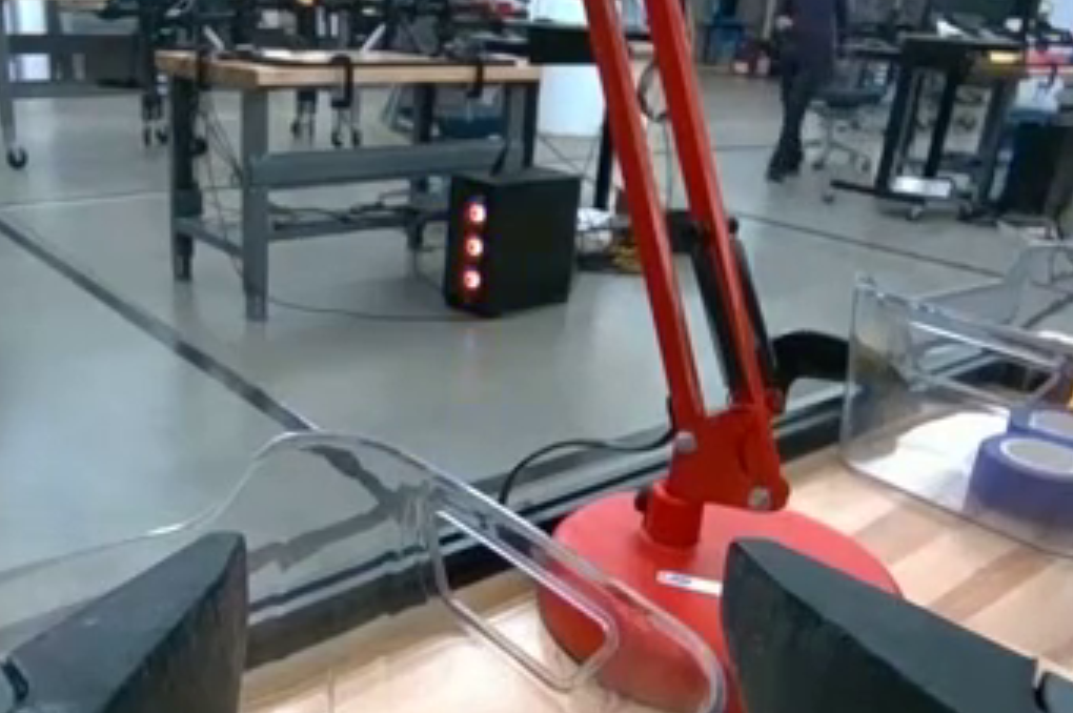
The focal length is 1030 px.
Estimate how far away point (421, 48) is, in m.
3.573
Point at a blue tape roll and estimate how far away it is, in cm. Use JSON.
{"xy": [1043, 481], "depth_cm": 51.7}
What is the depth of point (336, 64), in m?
3.025
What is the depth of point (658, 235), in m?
0.398
